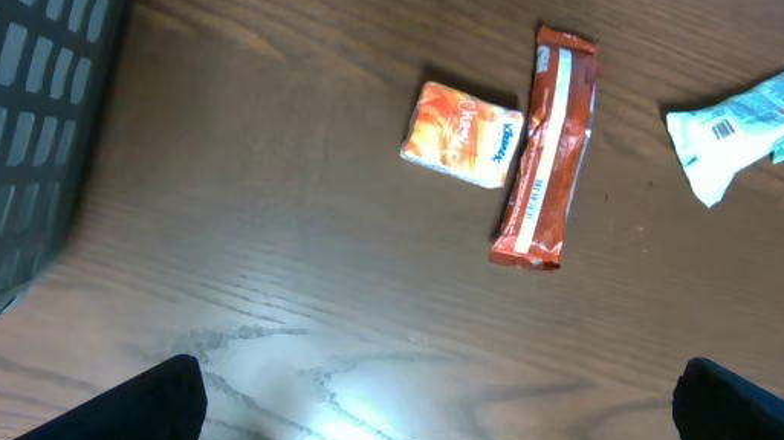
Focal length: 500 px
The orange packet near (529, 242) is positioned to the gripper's right.
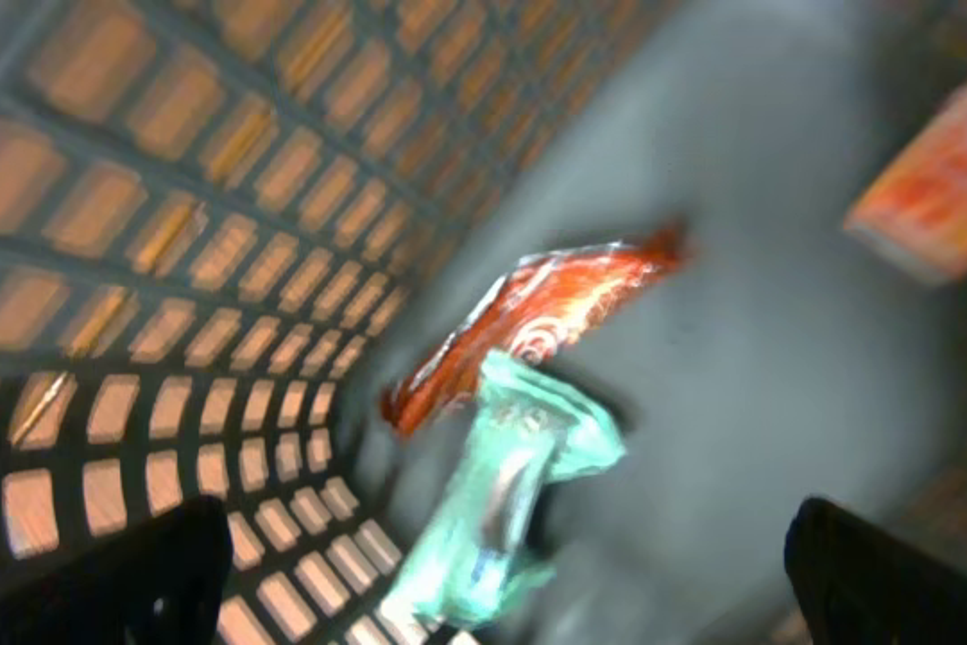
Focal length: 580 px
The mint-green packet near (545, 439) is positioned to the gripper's right.
